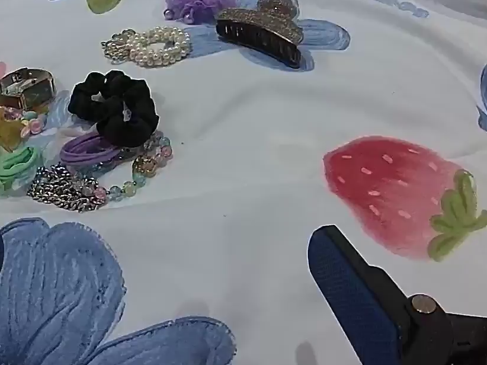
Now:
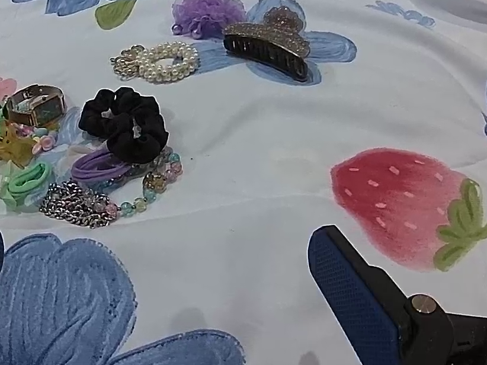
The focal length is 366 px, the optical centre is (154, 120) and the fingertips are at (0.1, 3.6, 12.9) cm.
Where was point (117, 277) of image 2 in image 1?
[106, 262]
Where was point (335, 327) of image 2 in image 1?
[333, 323]
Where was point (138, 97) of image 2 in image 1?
[129, 81]
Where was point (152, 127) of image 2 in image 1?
[143, 111]
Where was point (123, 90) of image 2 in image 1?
[114, 73]
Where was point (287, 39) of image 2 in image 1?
[280, 26]
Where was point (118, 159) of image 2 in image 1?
[108, 142]
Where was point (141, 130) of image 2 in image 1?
[131, 113]
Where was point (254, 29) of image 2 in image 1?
[247, 15]
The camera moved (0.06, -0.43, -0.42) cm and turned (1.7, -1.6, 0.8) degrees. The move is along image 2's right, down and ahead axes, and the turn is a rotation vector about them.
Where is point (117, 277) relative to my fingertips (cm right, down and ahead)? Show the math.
In image 1: (106, 262)
Lens distortion: too large to triangulate
Depth by eye ≈ 19.3 cm
Right of the camera ≈ -2.1 cm
Down from the camera ≈ 8.9 cm
From the fingertips = (right, down, depth) - fingertips = (-2.1, 8.9, 19.3) - (0.1, 3.6, 12.9) = (-2.2, 5.3, 6.4) cm
Between the fingers? no
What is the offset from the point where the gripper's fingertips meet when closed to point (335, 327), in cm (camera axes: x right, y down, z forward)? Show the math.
In image 1: (333, 323)
Lens distortion: too large to triangulate
Depth by eye ≈ 15.0 cm
Right of the camera ≈ 9.4 cm
Down from the camera ≈ 10.7 cm
From the fingertips = (right, down, depth) - fingertips = (9.4, 10.7, 15.0) - (0.1, 3.6, 12.9) = (9.3, 7.1, 2.1) cm
Between the fingers? no
